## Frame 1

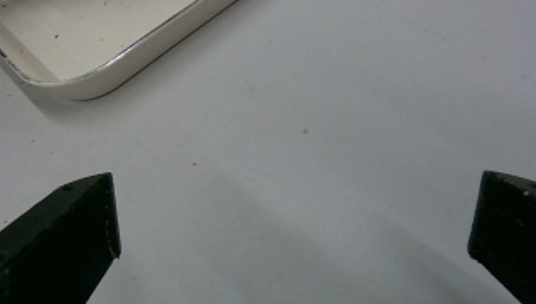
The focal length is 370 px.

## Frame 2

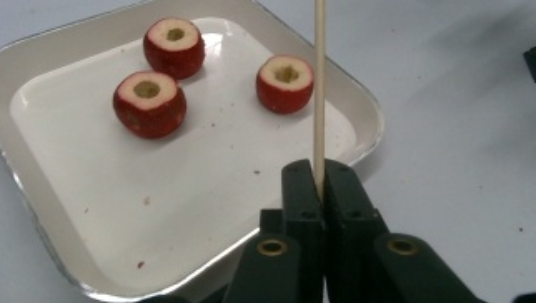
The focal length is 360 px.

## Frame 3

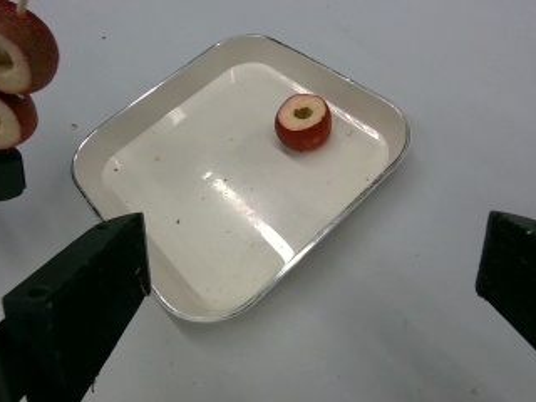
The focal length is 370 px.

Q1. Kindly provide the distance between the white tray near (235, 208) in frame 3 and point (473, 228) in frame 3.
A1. 11.6 centimetres

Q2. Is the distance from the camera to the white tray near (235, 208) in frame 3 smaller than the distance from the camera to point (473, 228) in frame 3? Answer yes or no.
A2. no

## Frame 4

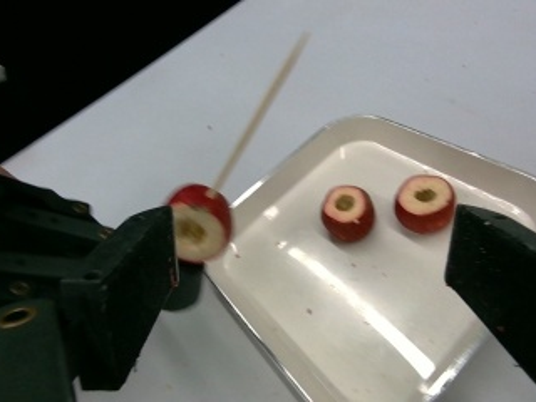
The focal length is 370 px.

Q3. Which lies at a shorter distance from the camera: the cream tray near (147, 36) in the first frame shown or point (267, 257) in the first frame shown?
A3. point (267, 257) in the first frame shown

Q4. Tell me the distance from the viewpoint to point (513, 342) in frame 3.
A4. 13.9 centimetres

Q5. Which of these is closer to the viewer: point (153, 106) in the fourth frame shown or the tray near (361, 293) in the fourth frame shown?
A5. the tray near (361, 293) in the fourth frame shown

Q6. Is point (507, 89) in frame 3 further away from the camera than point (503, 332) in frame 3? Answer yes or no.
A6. yes

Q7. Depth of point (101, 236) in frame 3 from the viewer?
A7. 7.7 centimetres

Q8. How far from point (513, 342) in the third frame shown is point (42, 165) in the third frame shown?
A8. 27.8 centimetres

